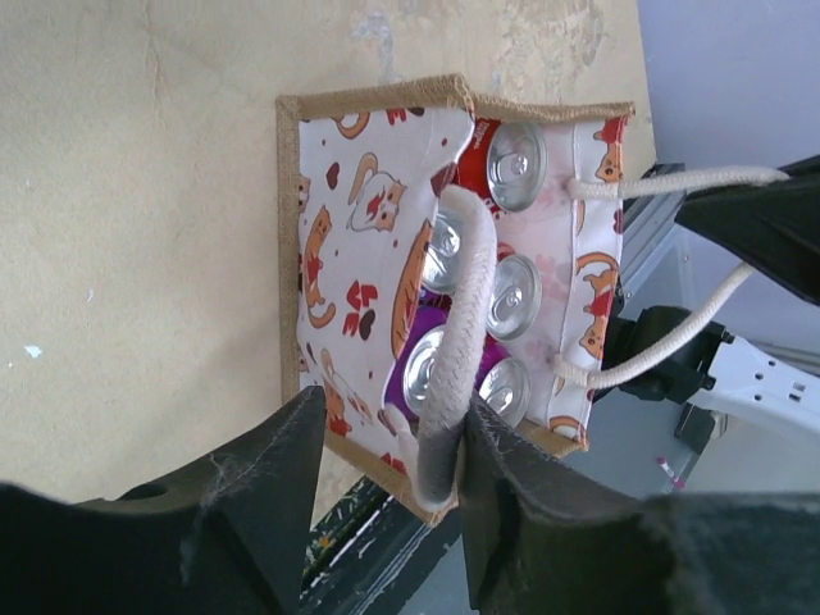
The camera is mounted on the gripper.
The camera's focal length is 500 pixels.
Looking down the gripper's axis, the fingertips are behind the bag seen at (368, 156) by 140 mm.
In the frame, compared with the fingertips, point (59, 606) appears lower.
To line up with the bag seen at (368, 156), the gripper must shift left.
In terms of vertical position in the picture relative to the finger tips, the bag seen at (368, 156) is further up.
